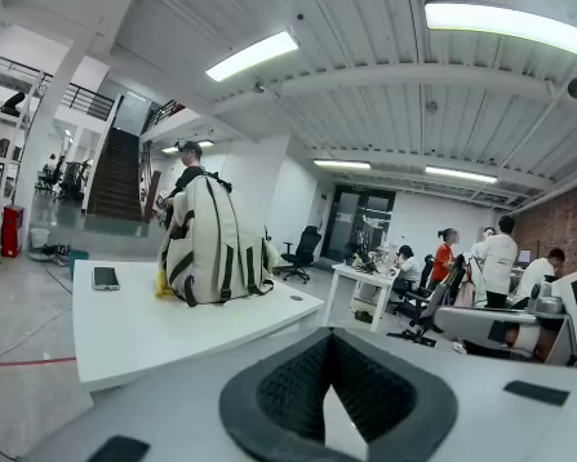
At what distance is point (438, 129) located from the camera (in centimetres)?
207.0

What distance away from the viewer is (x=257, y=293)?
2.387 ft

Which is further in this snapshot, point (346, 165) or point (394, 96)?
point (346, 165)

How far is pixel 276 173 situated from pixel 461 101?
3.206 m

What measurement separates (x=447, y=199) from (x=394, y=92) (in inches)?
128.80

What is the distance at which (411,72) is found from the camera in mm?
1295

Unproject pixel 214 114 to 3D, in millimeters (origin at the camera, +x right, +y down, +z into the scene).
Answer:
(-1389, -2085, 3233)

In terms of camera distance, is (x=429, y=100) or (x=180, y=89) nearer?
(x=429, y=100)

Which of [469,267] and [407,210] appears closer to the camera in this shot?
[469,267]

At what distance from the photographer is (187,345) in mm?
369

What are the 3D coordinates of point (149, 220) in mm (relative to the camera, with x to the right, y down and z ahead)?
(-3457, -278, 4487)

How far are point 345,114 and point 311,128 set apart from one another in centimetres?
85.0

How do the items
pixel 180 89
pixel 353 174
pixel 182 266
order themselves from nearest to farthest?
pixel 182 266 → pixel 180 89 → pixel 353 174

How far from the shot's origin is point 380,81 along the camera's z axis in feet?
5.097

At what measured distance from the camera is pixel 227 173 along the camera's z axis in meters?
4.478

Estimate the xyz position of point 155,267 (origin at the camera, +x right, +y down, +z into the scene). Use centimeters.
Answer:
(-53.1, 14.0, 72.1)

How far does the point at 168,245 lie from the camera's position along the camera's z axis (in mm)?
576

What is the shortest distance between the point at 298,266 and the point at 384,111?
122.85 inches

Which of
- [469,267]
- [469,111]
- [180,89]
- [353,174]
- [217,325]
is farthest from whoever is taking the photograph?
[353,174]

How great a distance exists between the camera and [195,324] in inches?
17.74

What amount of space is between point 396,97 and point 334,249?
375.1cm

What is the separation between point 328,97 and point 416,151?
6.196 feet

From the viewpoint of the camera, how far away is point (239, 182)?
426.3 cm
